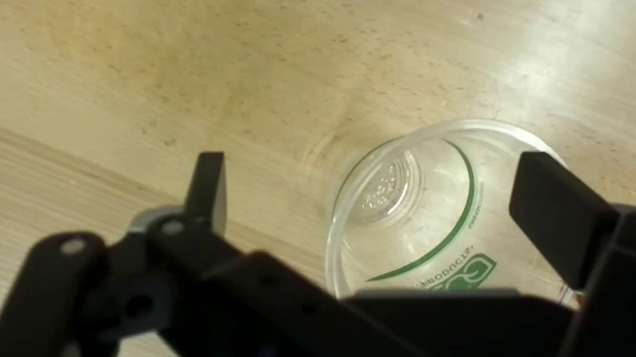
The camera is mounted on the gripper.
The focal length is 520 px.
How much farther away does the surface at 424,254 sit than the surface at 119,279, in centimeters? Digits only. Answer: 21.2
How much farther away does the surface at 612,75 sit than the surface at 246,116, in centimeters? Digits only. Answer: 4.3
Can you measure the surface at 140,70 to the single cup at 429,216, in centimeters? Digits only. Answer: 17.7
